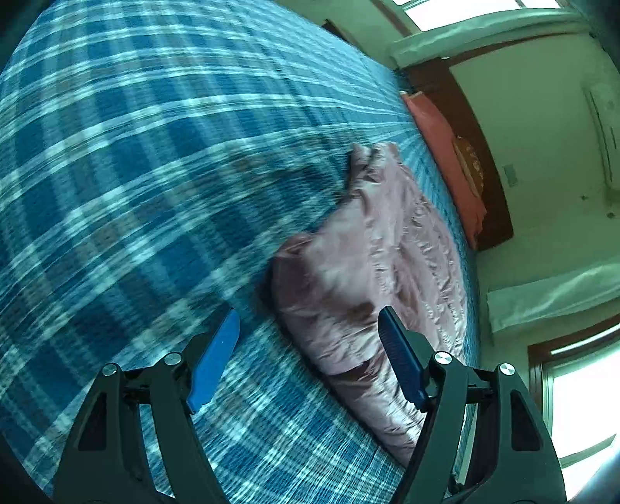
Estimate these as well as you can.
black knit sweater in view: nope
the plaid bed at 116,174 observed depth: 8.9 cm
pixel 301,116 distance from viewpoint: 22.6 cm
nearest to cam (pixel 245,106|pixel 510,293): pixel 245,106
